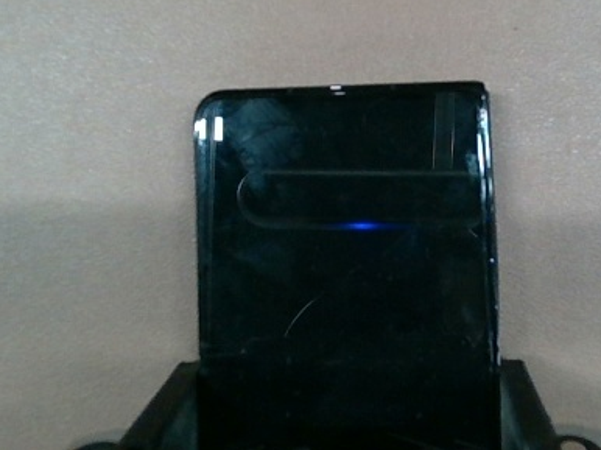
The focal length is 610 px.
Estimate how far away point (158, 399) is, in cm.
13.3
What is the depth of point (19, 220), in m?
0.147
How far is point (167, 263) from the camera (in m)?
0.148
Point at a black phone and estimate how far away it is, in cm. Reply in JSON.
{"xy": [349, 358], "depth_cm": 13.9}
